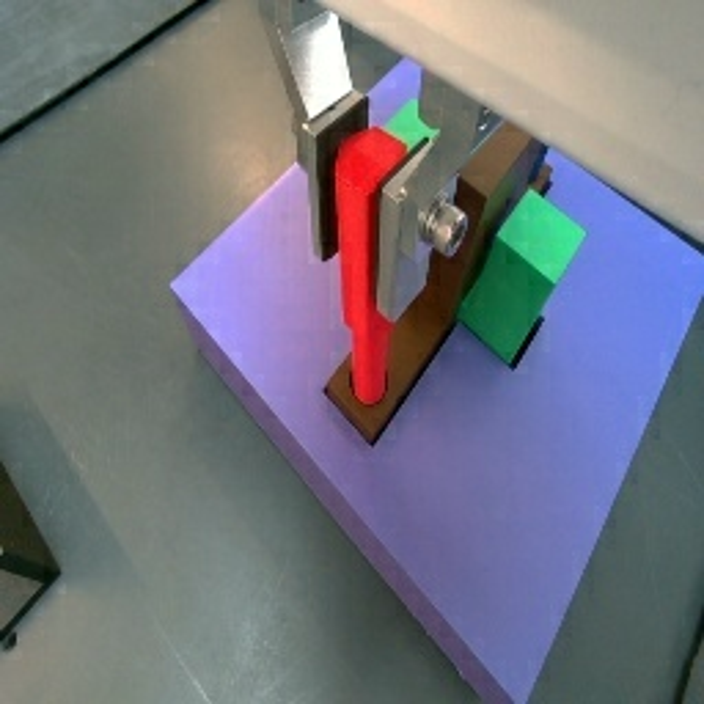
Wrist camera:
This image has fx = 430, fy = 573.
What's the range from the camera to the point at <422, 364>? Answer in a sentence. Looking through the camera, the point at <422, 364> is about 21.7 centimeters away.
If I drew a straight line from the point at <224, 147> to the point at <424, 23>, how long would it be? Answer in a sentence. Between the point at <224, 147> and the point at <424, 23>, the distance is 31.4 centimeters.
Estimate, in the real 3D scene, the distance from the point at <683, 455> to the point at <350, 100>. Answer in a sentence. Going straight from the point at <683, 455> to the point at <350, 100> covers 27.3 centimeters.
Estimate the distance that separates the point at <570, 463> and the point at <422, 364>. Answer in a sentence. distance from the point at <570, 463> to the point at <422, 364> is roughly 8.0 centimeters
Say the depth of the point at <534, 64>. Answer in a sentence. The point at <534, 64> appears at a camera distance of 6.4 centimeters.
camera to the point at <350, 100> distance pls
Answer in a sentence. The camera is separated from the point at <350, 100> by 13.2 centimeters.
